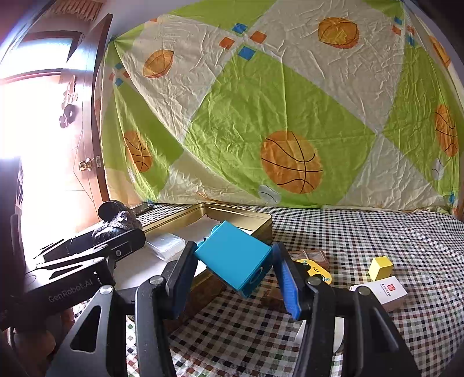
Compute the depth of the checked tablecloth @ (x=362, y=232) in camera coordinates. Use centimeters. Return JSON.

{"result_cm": 30.4}

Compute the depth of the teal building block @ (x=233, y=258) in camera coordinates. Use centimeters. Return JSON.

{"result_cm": 10.0}

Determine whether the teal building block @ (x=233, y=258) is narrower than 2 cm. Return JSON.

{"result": false}

